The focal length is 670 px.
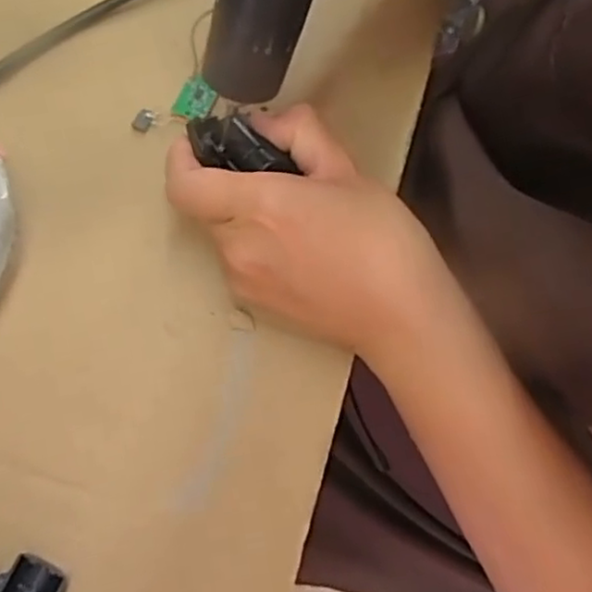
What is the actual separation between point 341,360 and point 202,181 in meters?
0.108

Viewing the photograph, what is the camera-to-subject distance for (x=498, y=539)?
31.8 centimetres

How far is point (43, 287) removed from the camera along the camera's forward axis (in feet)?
0.992

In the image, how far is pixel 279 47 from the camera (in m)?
0.243

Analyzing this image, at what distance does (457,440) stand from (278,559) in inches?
3.67

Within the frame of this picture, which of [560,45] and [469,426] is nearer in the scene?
[560,45]

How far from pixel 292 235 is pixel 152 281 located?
84 millimetres

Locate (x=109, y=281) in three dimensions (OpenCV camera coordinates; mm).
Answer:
(-89, -7, 310)

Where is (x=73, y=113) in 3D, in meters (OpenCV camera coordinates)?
(-0.114, -0.093, 0.325)

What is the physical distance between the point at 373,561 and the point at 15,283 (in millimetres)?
310

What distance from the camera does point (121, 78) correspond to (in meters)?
0.334

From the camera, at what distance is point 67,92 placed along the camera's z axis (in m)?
0.326

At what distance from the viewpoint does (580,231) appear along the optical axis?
0.879 ft

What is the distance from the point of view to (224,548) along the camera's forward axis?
30.0 centimetres

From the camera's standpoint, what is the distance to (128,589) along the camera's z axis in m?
0.289

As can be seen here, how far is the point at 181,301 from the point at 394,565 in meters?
0.260

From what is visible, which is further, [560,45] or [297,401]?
[297,401]

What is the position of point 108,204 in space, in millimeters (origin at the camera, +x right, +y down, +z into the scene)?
(-92, -45, 317)

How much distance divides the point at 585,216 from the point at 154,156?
191mm

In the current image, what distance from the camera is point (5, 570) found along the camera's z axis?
0.914ft
